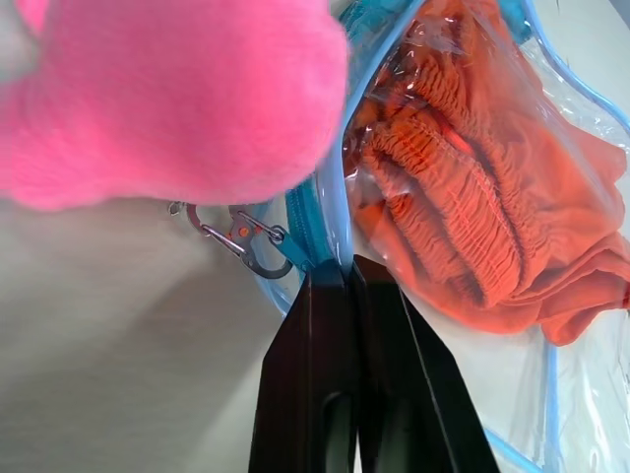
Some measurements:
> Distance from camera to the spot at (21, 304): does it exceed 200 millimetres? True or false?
False
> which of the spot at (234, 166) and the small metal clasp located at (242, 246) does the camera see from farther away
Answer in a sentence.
In this photo, of the spot at (234, 166) and the small metal clasp located at (242, 246), the more distant one is the small metal clasp located at (242, 246).
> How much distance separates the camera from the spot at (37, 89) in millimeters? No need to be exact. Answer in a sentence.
The spot at (37, 89) has a depth from the camera of 76 millimetres.
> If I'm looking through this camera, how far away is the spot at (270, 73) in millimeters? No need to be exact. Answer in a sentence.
The range from the camera to the spot at (270, 73) is 61 millimetres.
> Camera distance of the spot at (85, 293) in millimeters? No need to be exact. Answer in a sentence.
The z-distance from the camera to the spot at (85, 293) is 100 millimetres.
